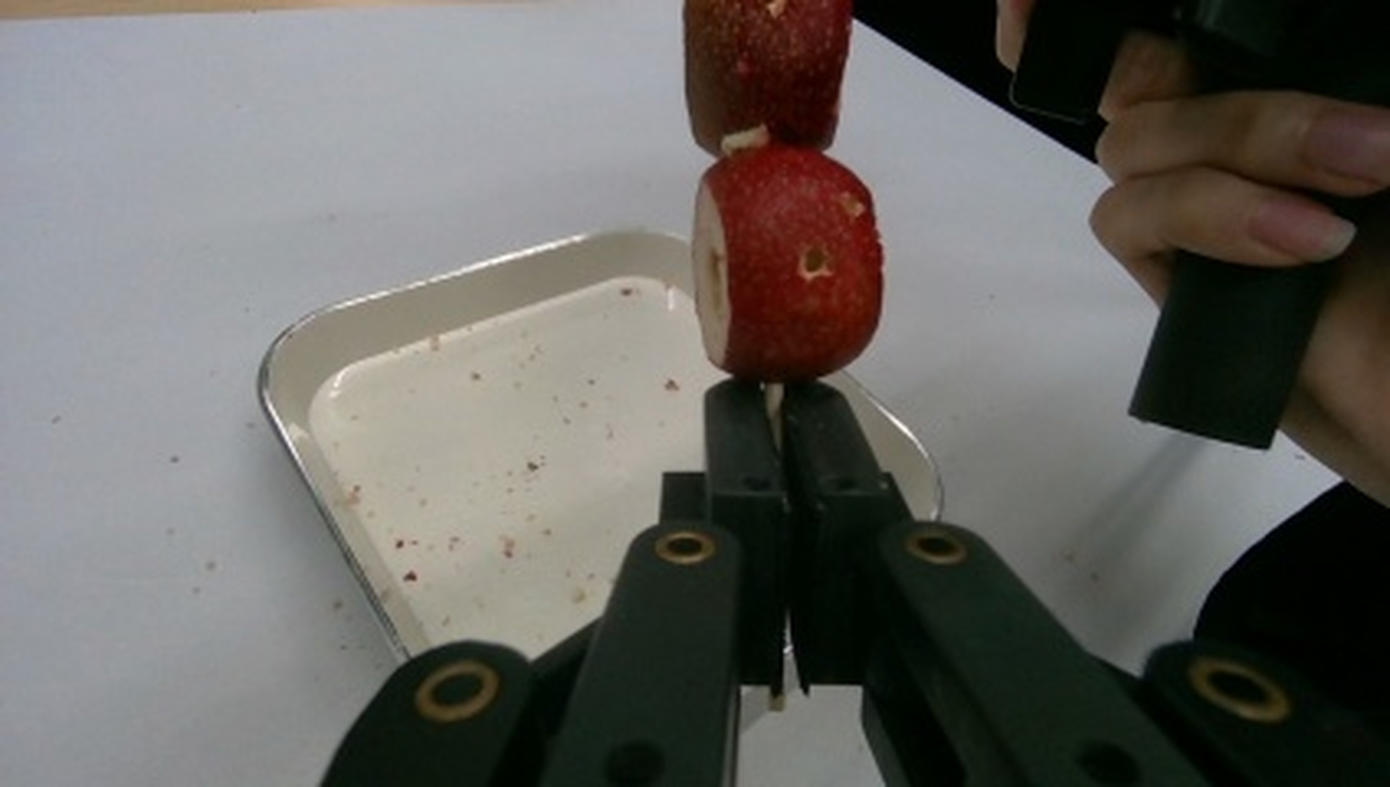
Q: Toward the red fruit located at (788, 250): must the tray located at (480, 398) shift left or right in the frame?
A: right
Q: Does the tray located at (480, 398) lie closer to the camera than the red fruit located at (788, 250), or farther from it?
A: farther
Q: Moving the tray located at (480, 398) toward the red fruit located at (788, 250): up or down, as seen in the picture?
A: up
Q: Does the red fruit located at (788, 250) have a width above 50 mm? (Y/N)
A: N
